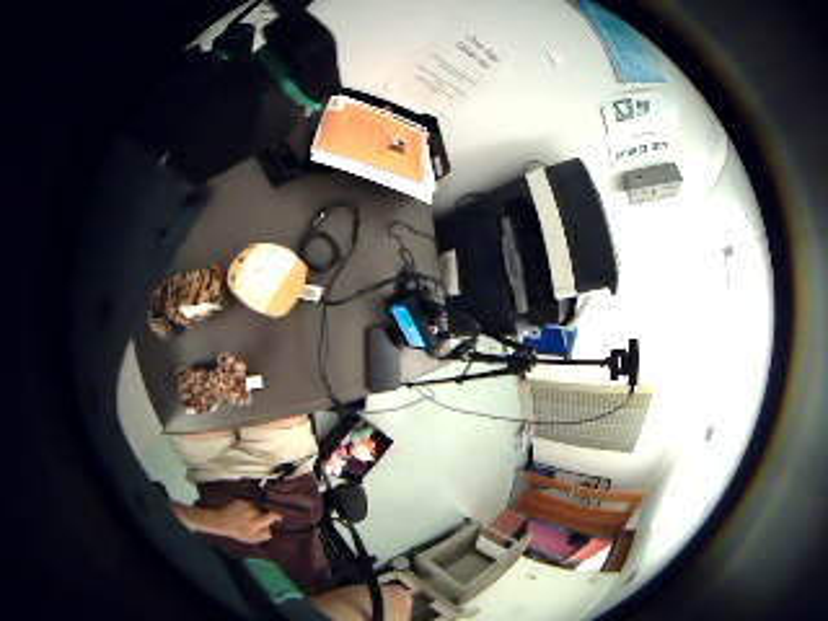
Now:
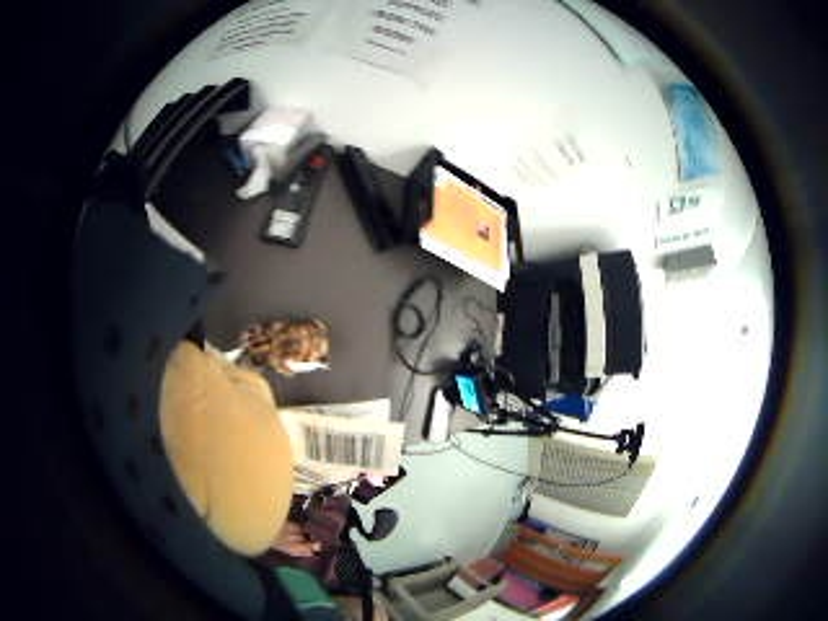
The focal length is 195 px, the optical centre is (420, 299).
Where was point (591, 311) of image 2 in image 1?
[548, 229]
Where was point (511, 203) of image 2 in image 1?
[430, 119]
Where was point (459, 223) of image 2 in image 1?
[363, 138]
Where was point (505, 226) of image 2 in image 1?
[427, 142]
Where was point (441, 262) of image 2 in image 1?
[354, 187]
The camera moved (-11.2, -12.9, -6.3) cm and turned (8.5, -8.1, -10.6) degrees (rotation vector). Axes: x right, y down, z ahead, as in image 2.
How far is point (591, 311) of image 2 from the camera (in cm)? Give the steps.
Match in image 1: (548, 229)
Lens distortion: too large to triangulate
Depth ≈ 61.7 cm
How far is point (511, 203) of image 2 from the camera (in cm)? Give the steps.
Match in image 1: (430, 119)
Lens distortion: too large to triangulate
Depth ≈ 57.7 cm
